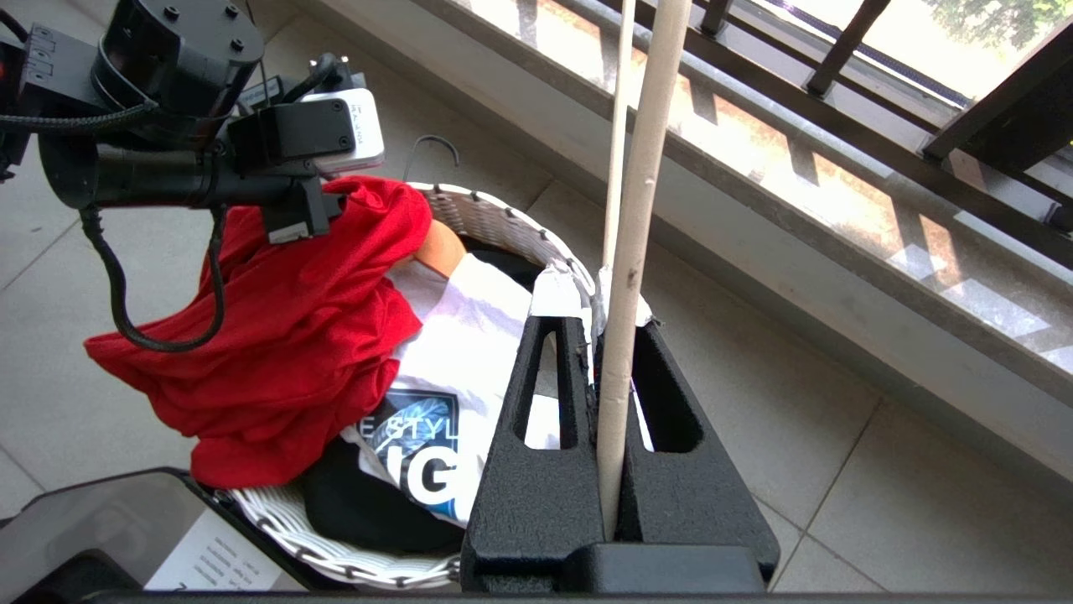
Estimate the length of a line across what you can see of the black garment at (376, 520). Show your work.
Physical size ≈ 11.9 cm
Edge pixels: (310, 467), (417, 552)
Size in the image = √((417 − 310)² + (552 − 467)²) = 137 px
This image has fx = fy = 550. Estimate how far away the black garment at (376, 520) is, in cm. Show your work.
Distance = focal length × physical size ÷ size in the image = 550 × 11.9 ÷ 137 = 47.8 cm
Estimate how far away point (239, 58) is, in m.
0.247
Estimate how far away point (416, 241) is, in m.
0.460
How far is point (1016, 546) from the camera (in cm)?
71.1
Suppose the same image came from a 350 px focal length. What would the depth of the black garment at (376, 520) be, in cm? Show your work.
Distance = focal length × physical size ÷ size in the image = 350 × 11.9 ÷ 137 = 30.4 cm
